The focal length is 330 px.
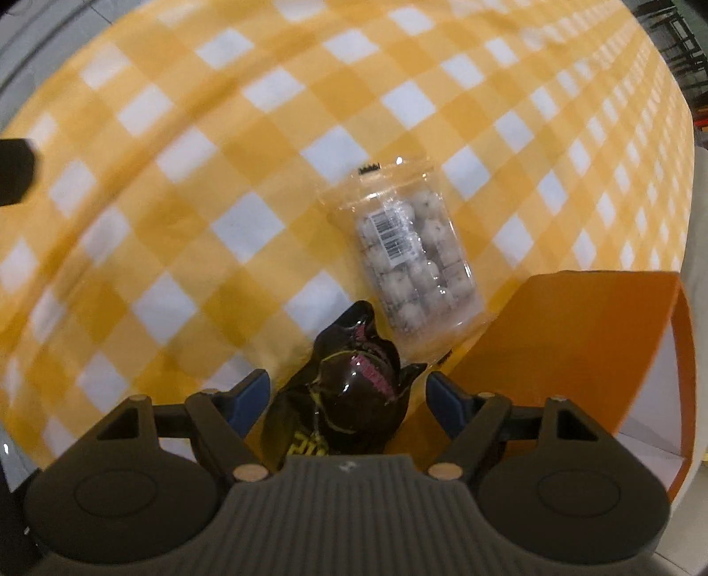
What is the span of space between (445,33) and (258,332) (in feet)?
0.767

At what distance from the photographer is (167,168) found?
14.0 centimetres

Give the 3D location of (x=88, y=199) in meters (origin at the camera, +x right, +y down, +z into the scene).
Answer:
(-0.137, -0.051, 0.129)

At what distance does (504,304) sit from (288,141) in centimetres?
15.6

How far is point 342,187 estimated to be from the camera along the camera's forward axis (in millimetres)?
159

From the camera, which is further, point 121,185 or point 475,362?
point 475,362

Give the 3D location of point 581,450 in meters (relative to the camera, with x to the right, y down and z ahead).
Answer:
(0.051, 0.034, 0.053)

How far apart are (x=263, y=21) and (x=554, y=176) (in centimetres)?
22.3

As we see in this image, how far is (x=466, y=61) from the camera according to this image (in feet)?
0.582

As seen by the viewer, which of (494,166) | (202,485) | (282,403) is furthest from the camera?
(494,166)

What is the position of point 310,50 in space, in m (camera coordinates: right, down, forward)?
(-0.022, -0.143, 0.154)

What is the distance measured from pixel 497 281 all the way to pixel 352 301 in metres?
0.091

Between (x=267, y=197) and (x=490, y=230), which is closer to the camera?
(x=267, y=197)

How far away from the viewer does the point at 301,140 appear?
6.14 inches

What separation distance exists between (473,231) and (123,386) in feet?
0.694

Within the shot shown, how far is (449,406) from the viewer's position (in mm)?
107

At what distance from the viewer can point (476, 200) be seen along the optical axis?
18.1 centimetres

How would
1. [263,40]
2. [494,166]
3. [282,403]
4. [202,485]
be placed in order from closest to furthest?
1. [202,485]
2. [282,403]
3. [263,40]
4. [494,166]

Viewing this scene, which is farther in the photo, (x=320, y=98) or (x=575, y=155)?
(x=575, y=155)

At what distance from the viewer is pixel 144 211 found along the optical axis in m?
0.139

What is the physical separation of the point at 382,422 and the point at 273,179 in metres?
0.122

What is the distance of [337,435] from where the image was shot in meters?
0.118

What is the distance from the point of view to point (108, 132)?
0.424 ft
